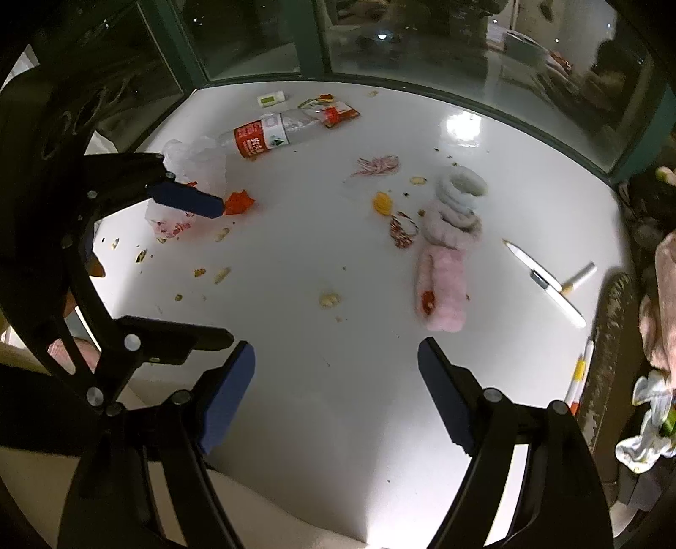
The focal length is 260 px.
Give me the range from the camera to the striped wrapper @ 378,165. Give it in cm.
32.9 cm.
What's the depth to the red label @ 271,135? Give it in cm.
36.3 cm.
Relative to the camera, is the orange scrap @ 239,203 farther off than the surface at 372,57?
No.
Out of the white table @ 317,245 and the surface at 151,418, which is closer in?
The surface at 151,418.
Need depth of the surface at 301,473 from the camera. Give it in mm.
205 mm.
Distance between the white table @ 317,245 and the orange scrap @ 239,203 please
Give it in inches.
5.0 in.
